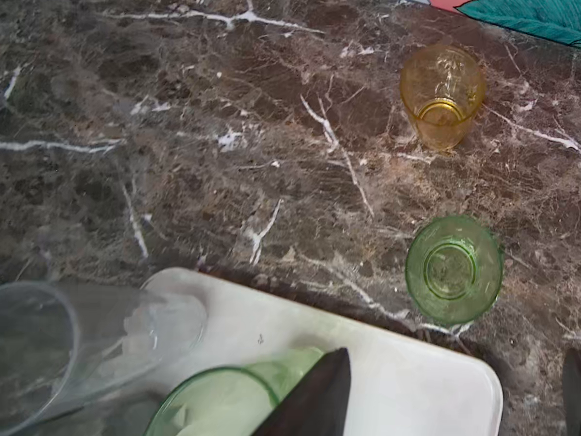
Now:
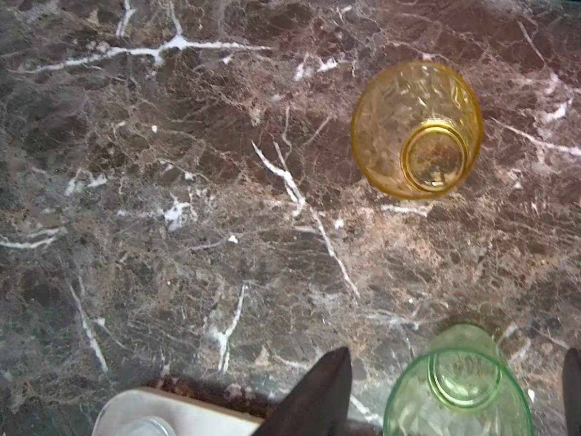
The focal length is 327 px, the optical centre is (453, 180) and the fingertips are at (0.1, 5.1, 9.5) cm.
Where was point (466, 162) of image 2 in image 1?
[462, 130]
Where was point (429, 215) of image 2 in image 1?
[432, 163]
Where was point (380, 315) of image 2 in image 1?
[388, 231]
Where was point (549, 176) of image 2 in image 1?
[518, 147]
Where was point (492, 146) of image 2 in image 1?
[481, 122]
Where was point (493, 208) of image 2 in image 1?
[478, 164]
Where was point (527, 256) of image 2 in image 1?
[500, 198]
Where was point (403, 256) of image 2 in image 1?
[410, 190]
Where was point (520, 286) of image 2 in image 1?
[493, 219]
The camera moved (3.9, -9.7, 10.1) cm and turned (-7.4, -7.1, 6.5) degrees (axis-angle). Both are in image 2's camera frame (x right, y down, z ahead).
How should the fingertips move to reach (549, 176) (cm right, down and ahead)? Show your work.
Same point in image 1: (518, 147)
Lens distortion: small
With the camera's turn undone = (518, 147) rotated by (7.4, 7.1, -6.5) degrees = (557, 92)
Parallax in y = 92 - 176 = -84 px
Pixels from centre = 92 - 180 = -88 px
Depth = (focal length * move down - pixels from centre * move ahead) / parallax = (327 * (-9.7) - (-88) * 10.1) / (-84) = (-3171.9 - (-888.8)) / (-84) = -2283.1 / (-84) = 27.2 cm
Right of the camera = (x - centre x) * depth / focal length = (549 - 453) * 27.2 / 327 = 8.0 cm
Down from the camera = (y - centre y) * depth / focal length = (176 - 180) * 27.2 / 327 = -0.3 cm
From the fingertips = (right, down, depth) - fingertips = (8.0, -0.3, 27.2) - (0.1, 5.1, 9.5) = (7.9, -5.4, 17.7) cm
Would the fingertips close on that exact spot? no
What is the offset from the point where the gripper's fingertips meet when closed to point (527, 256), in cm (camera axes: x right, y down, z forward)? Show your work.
Same point in image 1: (500, 198)
Lens distortion: small
With the camera's turn undone = (500, 198) rotated by (7.4, 7.1, -6.5) degrees = (542, 148)
Parallax in y = 148 - 256 = -108 px
Pixels from centre = 148 - 180 = -32 px
Depth = (focal length * move down - pixels from centre * move ahead) / parallax = (327 * (-9.7) - (-32) * 10.1) / (-108) = (-3171.9 - (-323.2)) / (-108) = -2848.7 / (-108) = 26.4 cm
Right of the camera ~ 6.0 cm
Down from the camera ~ 5.7 cm
From the fingertips = (right, down, depth) - fingertips = (6.0, 5.7, 26.4) - (0.1, 5.1, 9.5) = (5.9, 0.6, 16.9) cm
Would the fingertips close on that exact spot? no
